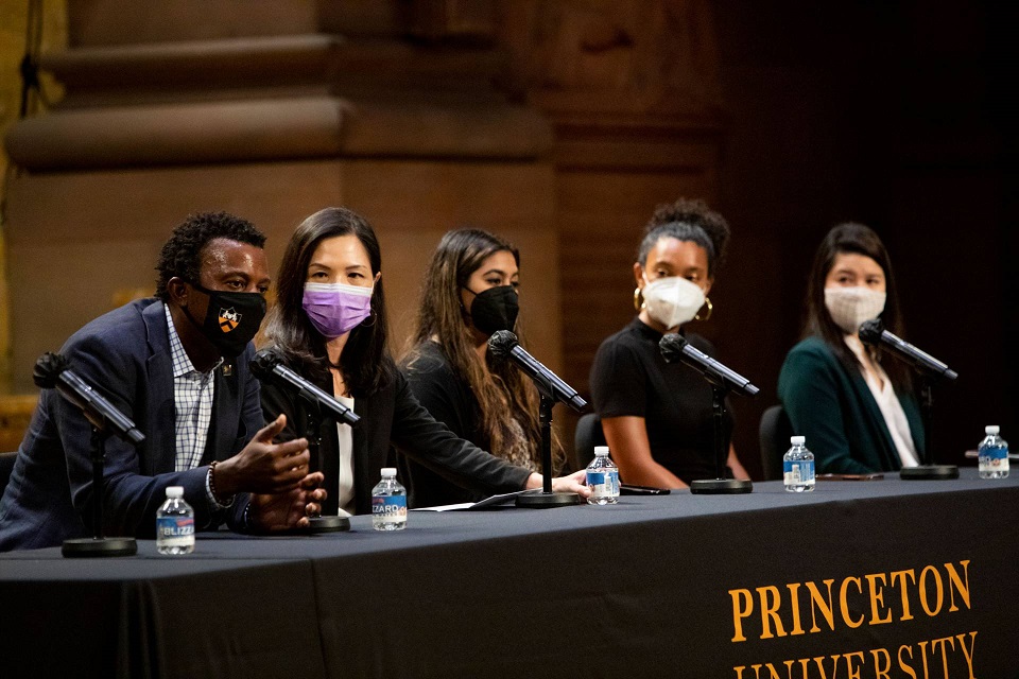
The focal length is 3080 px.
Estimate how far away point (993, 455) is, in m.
8.531
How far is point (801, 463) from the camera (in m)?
7.848
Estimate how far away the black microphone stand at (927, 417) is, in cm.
860.9
